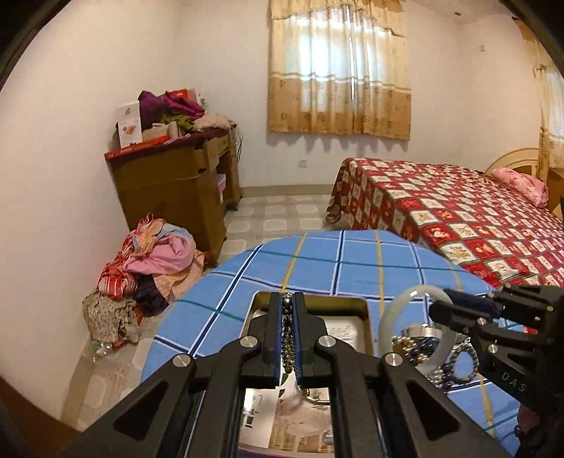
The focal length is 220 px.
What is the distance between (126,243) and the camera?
0.98 m

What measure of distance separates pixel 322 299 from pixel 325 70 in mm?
2102

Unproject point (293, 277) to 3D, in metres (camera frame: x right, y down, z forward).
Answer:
(0.014, 0.057, 0.350)

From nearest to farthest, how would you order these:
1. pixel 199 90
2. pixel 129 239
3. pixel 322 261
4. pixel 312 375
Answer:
1. pixel 312 375
2. pixel 322 261
3. pixel 129 239
4. pixel 199 90

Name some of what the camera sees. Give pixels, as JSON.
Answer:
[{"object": "open tin box", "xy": [310, 299]}, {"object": "silver bead necklace", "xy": [288, 338]}]

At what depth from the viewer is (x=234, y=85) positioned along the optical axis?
1609mm

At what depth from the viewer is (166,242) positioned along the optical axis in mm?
1022

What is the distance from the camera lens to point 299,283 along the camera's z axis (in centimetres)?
34.0

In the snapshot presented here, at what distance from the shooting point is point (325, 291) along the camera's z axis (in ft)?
1.06

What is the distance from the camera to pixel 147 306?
3.010ft

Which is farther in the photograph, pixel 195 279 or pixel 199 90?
pixel 199 90

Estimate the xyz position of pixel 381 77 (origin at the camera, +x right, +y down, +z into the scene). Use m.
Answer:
(0.943, -1.610, 1.497)

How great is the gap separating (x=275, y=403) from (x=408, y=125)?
2474 millimetres

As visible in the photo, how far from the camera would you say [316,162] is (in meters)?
2.10

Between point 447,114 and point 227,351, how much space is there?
2869mm

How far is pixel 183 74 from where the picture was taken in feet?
4.76

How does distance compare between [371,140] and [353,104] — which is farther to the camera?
[371,140]

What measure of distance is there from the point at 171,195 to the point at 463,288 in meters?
1.24
